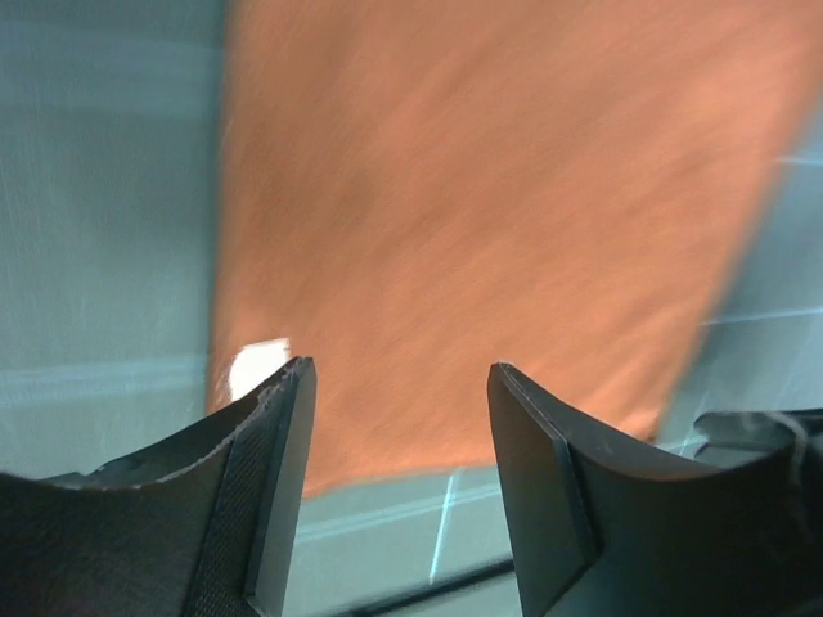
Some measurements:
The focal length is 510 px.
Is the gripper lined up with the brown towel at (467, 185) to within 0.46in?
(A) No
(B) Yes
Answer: A
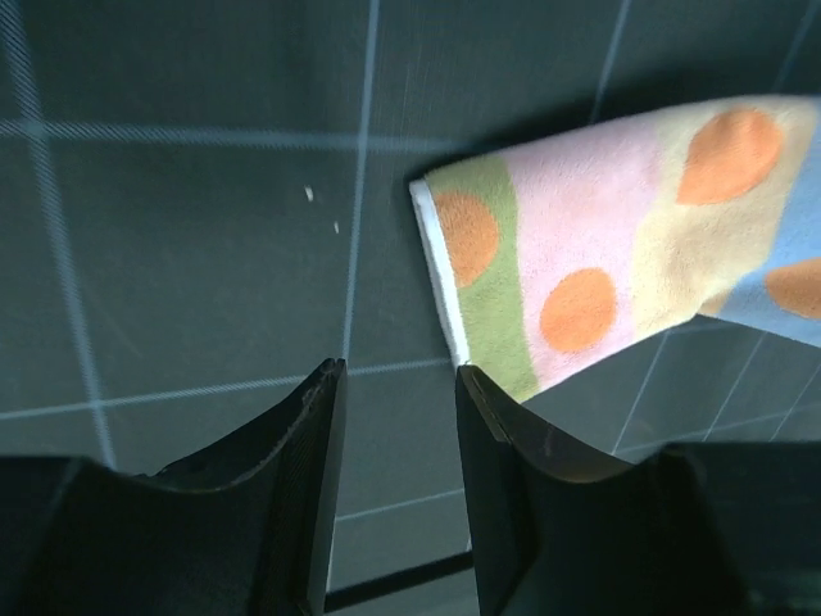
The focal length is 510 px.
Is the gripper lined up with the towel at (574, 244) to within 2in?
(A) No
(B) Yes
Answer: A
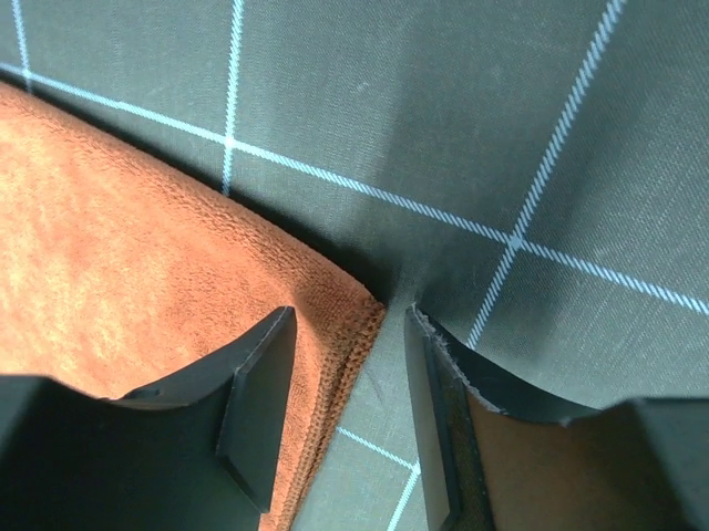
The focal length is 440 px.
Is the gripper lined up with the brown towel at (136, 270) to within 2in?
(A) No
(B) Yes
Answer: A
